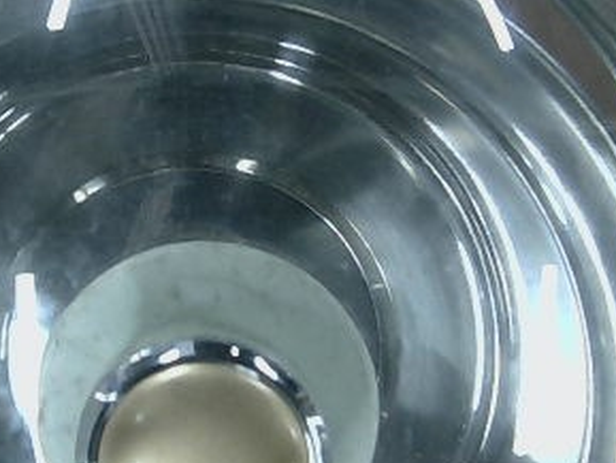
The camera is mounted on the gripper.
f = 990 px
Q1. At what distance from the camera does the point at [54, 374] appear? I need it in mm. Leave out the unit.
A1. 187

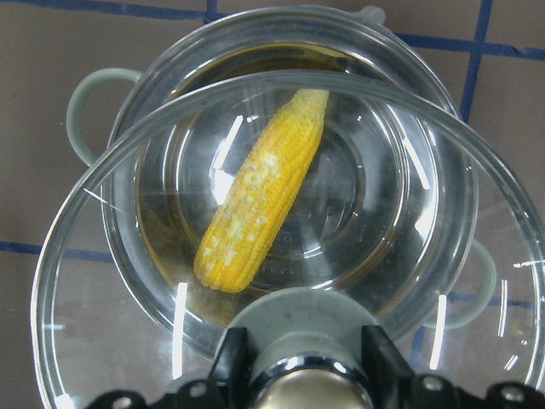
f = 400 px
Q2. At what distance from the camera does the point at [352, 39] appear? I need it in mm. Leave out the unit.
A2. 235

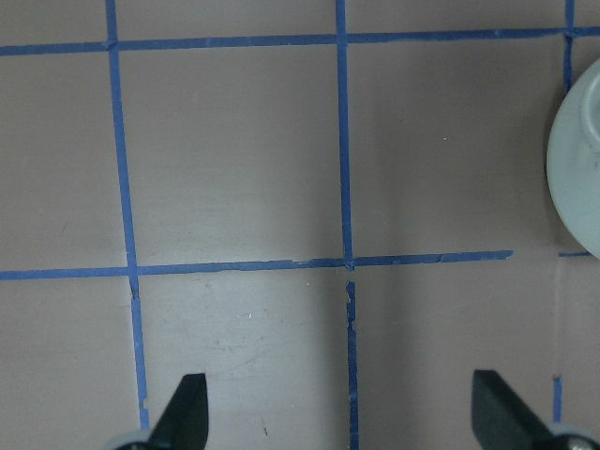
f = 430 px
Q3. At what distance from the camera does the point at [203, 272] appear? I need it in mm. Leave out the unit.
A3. 479

